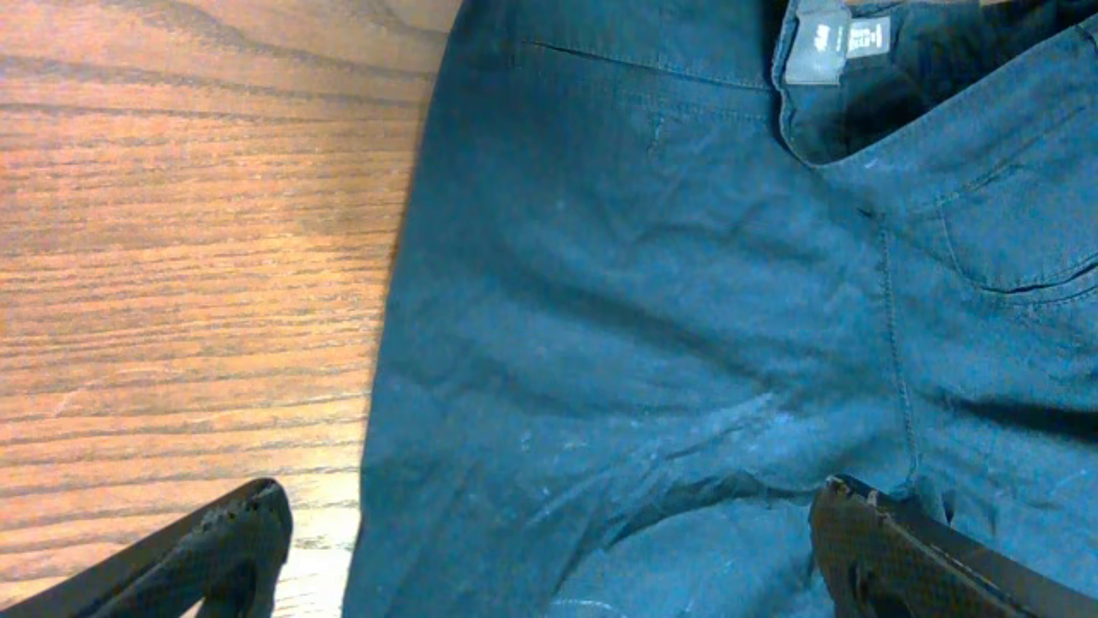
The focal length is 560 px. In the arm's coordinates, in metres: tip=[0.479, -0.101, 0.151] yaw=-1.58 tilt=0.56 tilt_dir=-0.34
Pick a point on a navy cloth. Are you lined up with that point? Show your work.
Navy cloth: pixel (745, 292)
Where the gripper would land: (480, 408)
Offset right in the picture ≈ 0.128 m
Offset up in the picture ≈ 0.056 m
Picture right, in the arm's axes = (cos(yaw), sin(yaw)) = (cos(-1.58), sin(-1.58)) = (-0.009, -1.000)
Picture up, in the arm's axes = (-sin(yaw), cos(yaw)) = (1.000, -0.009)
Move = offset right * picture right + offset up * picture up = 0.128 * (-0.009, -1.000) + 0.056 * (1.000, -0.009) = (0.055, -0.129) m
Target = tip + move = (0.479, -0.101) + (0.055, -0.129) = (0.534, -0.230) m
Length of the move = sqrt(0.055^2 + (-0.129)^2) = 0.140 m
Lined up (within 0.02 m)? 0.140 >= 0.02, so no
